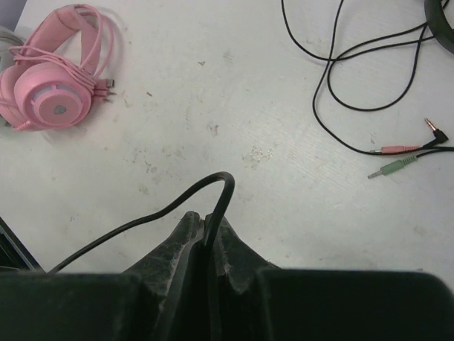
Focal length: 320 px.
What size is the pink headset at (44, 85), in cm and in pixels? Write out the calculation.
Actual size ≈ 22.1 cm
Opposite edges: (6, 120), (111, 24)
Size in pixels = sqrt((111 - 6)^2 + (120 - 24)^2) = 142 px
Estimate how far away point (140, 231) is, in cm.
46.0
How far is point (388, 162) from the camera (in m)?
0.326
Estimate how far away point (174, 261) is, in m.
0.086
